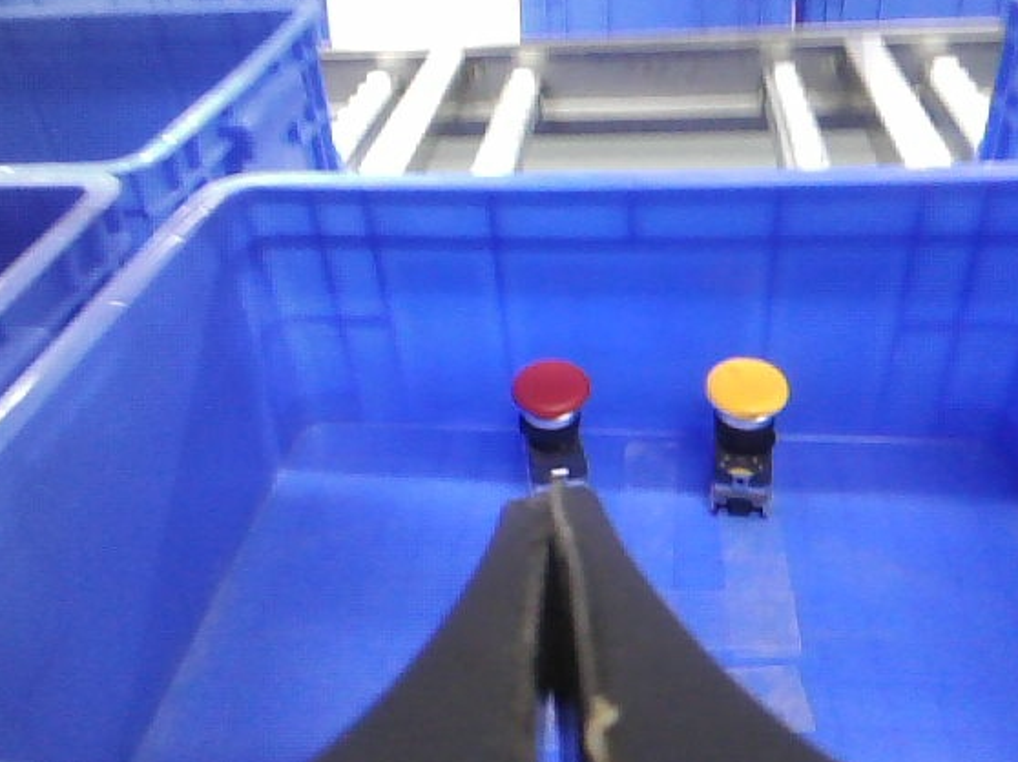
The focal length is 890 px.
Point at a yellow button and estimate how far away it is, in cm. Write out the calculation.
Pixel: (747, 391)
Opposite edges: (706, 389), (789, 389)
Size in pixels = 789 − 706 = 83 px
Physical size ≈ 3.5 cm
Depth = focal length × physical size ÷ size in pixels = 890 × 3.5 ÷ 83 = 37.5 cm
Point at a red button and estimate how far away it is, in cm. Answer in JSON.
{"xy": [551, 391], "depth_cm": 39.7}
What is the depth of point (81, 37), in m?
0.659
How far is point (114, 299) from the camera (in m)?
0.333
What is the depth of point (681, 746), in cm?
6.4
